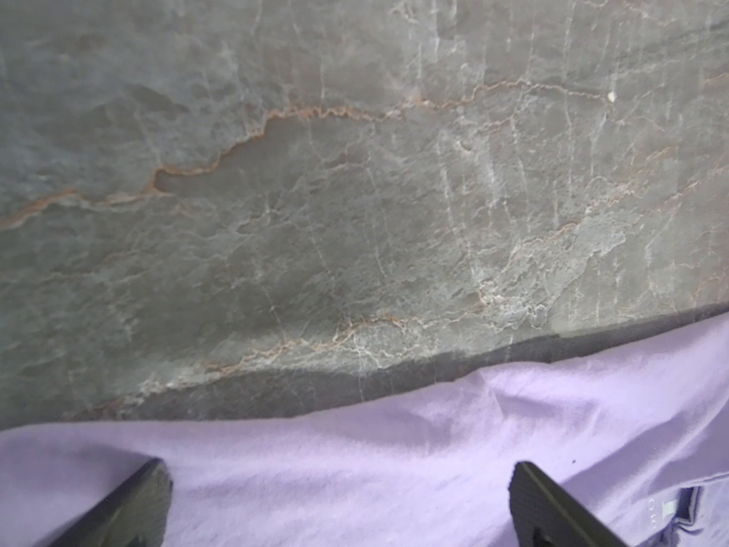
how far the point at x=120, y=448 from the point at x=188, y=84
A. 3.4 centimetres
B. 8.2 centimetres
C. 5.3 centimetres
B. 8.2 centimetres
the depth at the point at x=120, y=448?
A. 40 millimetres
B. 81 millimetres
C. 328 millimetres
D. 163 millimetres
B. 81 millimetres
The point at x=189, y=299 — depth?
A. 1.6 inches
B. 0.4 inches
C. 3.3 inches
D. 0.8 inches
C. 3.3 inches
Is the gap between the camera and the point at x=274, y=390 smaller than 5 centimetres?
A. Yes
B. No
B. No
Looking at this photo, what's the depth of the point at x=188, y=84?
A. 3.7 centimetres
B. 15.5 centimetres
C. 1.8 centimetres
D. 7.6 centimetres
D. 7.6 centimetres
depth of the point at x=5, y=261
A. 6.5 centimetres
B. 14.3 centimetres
A. 6.5 centimetres
